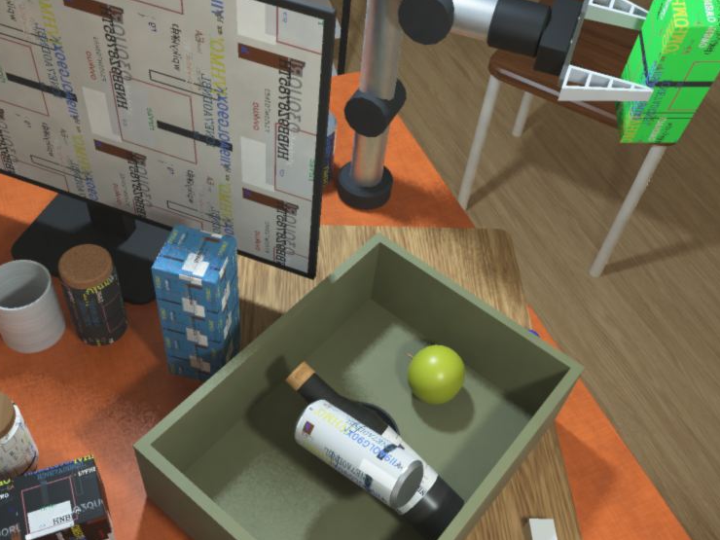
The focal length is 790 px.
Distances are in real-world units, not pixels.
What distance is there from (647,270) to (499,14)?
131.1cm

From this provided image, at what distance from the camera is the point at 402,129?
51.97 inches

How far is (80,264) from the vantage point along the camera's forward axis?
0.910m

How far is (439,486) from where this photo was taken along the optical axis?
843mm

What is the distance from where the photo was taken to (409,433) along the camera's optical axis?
95.3 cm

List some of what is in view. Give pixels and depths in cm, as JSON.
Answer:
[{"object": "box", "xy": [198, 301], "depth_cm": 84.7}, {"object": "mug", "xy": [19, 291], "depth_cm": 99.5}, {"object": "can", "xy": [359, 453], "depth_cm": 77.0}, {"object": "jar", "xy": [92, 294], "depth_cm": 91.1}]

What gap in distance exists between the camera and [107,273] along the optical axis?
2.991 ft

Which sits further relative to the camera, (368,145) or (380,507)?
(368,145)

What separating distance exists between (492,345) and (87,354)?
506 millimetres

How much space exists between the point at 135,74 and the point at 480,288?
0.544 meters

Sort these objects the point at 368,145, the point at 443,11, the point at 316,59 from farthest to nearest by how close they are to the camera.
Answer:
the point at 368,145 → the point at 443,11 → the point at 316,59

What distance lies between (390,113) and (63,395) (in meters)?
0.552

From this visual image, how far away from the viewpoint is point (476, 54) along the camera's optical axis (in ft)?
8.376

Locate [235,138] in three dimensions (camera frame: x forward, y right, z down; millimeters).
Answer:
(866, -137, -145)

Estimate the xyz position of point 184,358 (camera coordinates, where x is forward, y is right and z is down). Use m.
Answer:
(0.943, -0.211, 0.106)

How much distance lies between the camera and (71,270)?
0.903 m

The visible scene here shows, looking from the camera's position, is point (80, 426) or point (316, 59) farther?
point (80, 426)

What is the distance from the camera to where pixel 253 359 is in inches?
34.50
